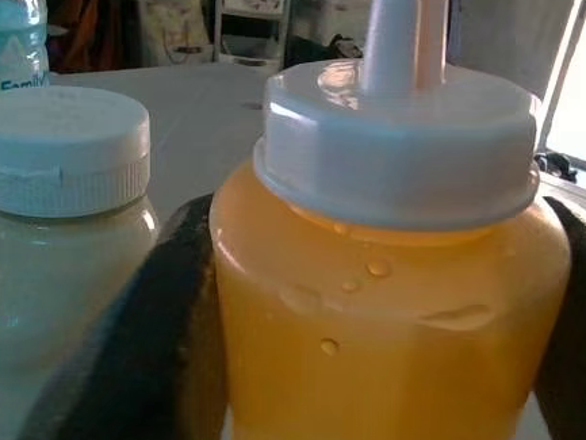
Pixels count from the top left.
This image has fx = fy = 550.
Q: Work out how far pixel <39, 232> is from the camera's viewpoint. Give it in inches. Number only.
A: 5
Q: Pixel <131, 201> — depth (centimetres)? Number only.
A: 14
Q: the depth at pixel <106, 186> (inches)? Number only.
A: 5
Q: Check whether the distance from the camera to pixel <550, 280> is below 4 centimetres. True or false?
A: False
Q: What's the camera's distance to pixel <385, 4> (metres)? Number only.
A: 0.06
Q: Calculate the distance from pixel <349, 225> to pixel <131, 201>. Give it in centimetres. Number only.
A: 9
